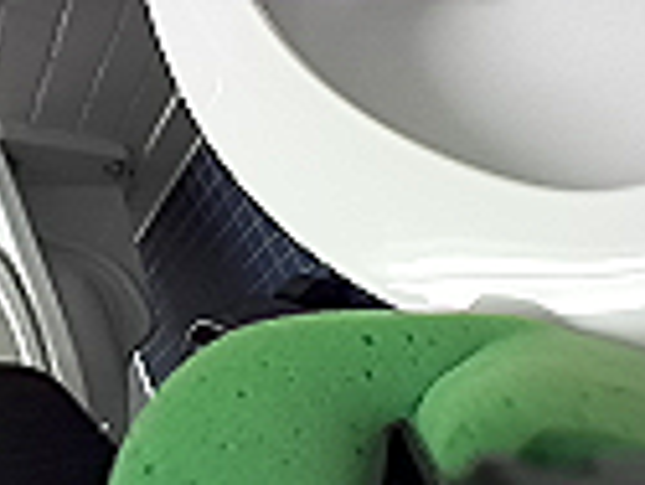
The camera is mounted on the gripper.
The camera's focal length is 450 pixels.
The spot at pixel (x=157, y=110) lies at roughly 97.0 centimeters from the camera.
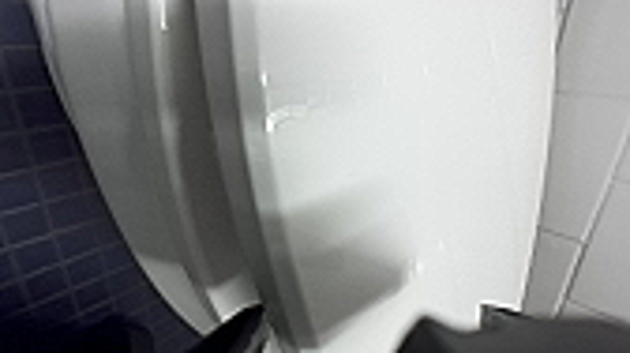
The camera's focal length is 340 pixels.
The spot at pixel (x=58, y=155) lies at roughly 47.8 centimeters from the camera.
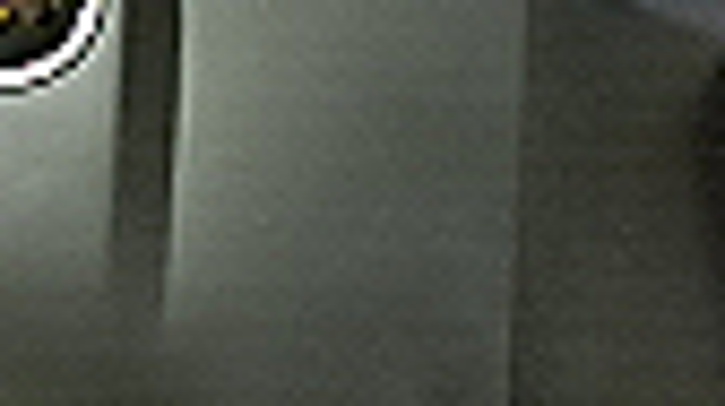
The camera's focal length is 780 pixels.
The spot at pixel (x=211, y=185) lies at roughly 22.0 centimeters from the camera.
